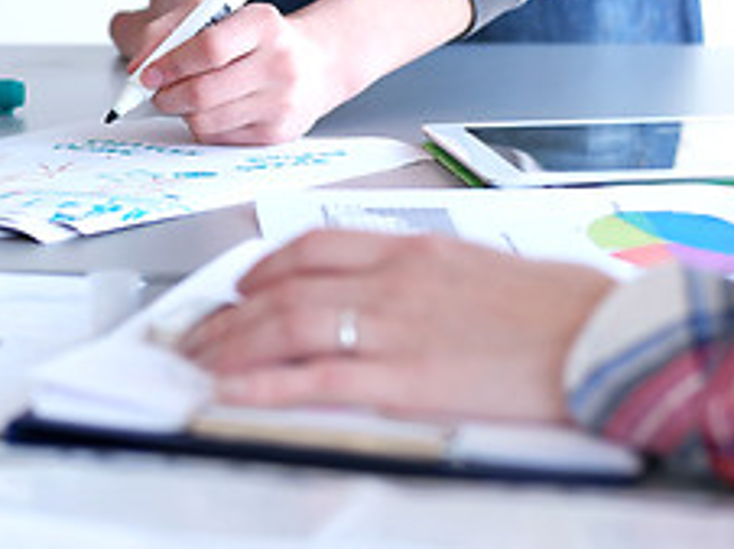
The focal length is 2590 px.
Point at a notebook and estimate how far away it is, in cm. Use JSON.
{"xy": [306, 436], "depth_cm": 81.0}
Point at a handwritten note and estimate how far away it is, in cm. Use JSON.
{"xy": [102, 180], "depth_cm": 117.1}
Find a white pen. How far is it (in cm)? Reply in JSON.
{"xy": [199, 21], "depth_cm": 124.4}
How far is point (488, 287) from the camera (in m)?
0.834
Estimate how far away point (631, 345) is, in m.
0.797
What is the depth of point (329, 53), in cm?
127.0
